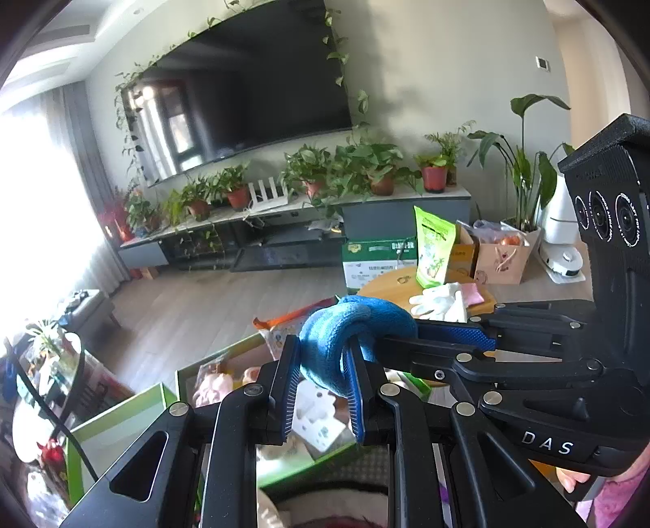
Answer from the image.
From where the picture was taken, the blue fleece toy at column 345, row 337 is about 10.7 cm away.
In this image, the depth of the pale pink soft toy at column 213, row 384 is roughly 26.4 cm.
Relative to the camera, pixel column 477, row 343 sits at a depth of 10.7 cm.
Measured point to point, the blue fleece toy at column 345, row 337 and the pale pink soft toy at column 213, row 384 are 23.6 cm apart.
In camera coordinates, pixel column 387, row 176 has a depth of 106.6 cm.
